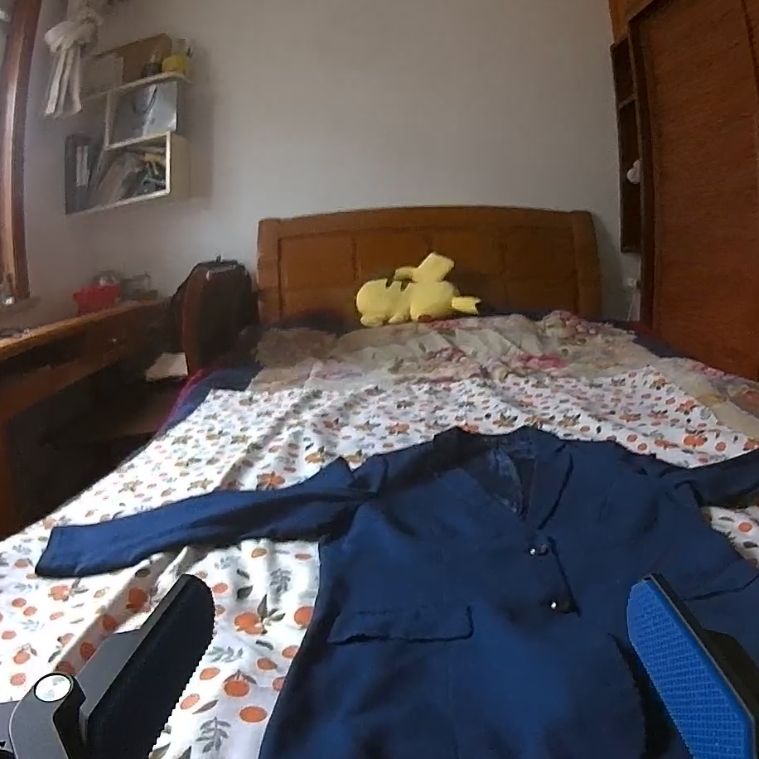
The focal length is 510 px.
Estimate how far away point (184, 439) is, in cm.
102.7
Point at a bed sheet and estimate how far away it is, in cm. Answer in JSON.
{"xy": [2, 625], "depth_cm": 40.1}
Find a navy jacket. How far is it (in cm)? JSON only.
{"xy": [467, 681], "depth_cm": 38.0}
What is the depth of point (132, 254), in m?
2.056
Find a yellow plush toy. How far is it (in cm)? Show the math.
Location: (422, 292)
Opposite edges: (357, 297), (452, 283)
Size in pixels = sqrt((452 - 357)^2 + (297 - 283)^2) = 96 px
Actual size ≈ 37.6 cm
Depth = focal length * actual size / size in pixels = 510 * 37.6 / 96 = 199.8 cm
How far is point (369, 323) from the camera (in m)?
1.911
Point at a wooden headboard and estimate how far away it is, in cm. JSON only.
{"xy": [518, 258], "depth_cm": 209.8}
